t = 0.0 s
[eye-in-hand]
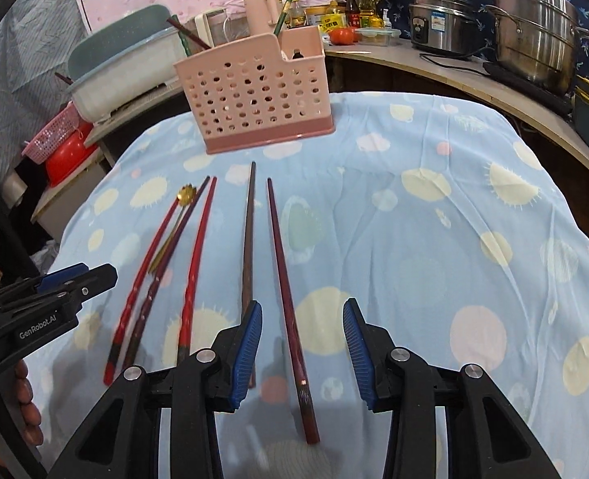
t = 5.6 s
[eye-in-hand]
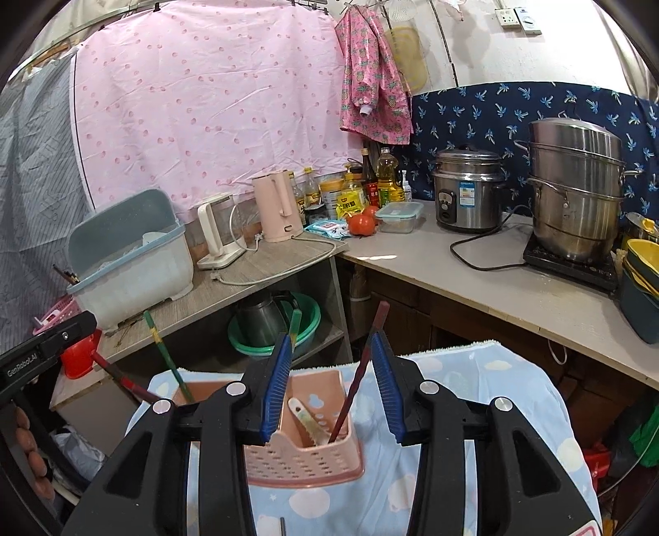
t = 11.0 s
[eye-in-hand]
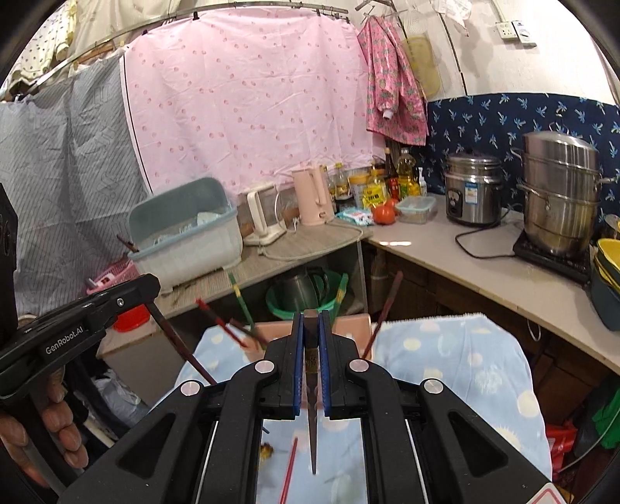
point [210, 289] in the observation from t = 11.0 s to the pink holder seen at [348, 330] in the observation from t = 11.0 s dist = 50.9 cm
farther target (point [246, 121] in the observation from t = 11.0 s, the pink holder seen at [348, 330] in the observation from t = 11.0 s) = point [246, 121] in the observation from t = 11.0 s
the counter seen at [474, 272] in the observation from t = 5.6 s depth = 53.9 cm
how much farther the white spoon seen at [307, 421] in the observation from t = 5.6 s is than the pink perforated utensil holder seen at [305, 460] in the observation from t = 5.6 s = 4.0 cm
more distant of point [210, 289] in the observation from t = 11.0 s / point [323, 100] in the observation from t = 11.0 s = point [323, 100] in the observation from t = 11.0 s
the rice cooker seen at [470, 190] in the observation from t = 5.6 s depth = 65.3 cm
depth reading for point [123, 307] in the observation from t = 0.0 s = 19.5 cm
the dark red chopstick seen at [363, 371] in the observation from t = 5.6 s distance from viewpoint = 21.4 cm
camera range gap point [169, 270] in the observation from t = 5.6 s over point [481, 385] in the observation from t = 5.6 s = 29.1 cm
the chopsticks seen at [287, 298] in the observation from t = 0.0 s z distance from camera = 17.6 cm
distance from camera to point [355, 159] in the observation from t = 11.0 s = 119.4 cm
